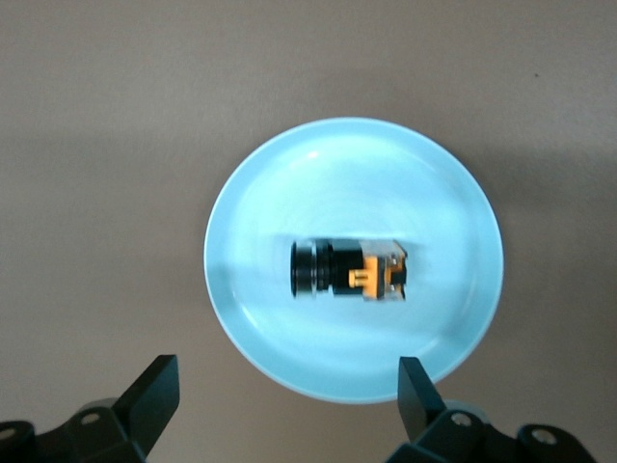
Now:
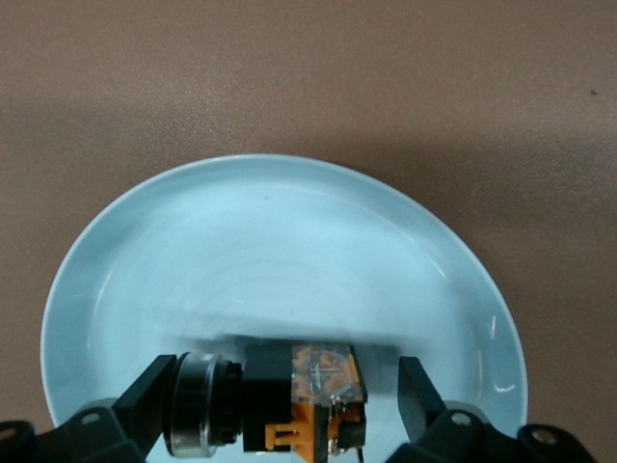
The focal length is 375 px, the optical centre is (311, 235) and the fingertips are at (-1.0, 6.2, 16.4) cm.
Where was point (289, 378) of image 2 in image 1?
[361, 249]
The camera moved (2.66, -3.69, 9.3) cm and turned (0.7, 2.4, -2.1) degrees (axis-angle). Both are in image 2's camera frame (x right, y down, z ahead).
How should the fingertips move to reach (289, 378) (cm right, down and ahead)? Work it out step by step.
Match in image 1: (361, 249)
Lens distortion: small
Without the rotation = (361, 249) rotated by (-0.7, -2.4, 2.1) degrees = (344, 255)
Disparity in y = 255 - 378 = -123 px
Pixels from centre = 255 - 235 = 20 px
Depth = (focal length * move down - pixels from centre * move ahead) / disparity = (375 * (-3.69) - 20 * 9.3) / (-123) = (-1383.75 - 186) / (-123) = -1569.75 / (-123) = 12.8 cm
Right of the camera = (x - centre x) * depth / focal length = (289 - 311) * 12.8 / 375 = -0.8 cm
Down from the camera = (y - centre y) * depth / focal length = (378 - 235) * 12.8 / 375 = 4.9 cm
From the fingertips = (right, down, depth) - fingertips = (-0.8, 4.9, 12.8) - (-1.0, 6.2, 16.4) = (0.2, -1.3, -3.6) cm
If I closed now, would that point be between the fingertips? maybe
